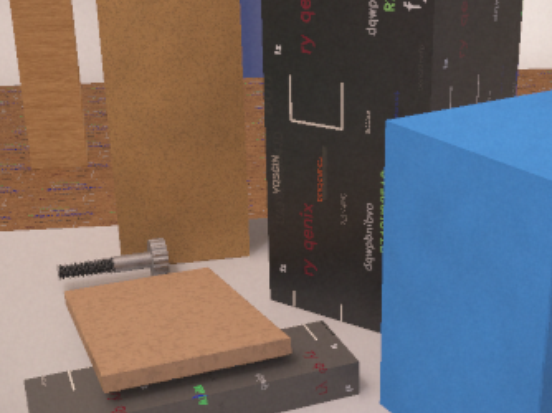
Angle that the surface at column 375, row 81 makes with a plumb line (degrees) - 0 deg
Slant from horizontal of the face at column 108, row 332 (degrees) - 10 deg
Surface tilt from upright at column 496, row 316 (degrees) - 0 deg
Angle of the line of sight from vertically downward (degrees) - 70 deg
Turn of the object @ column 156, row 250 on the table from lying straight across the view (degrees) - 17 deg
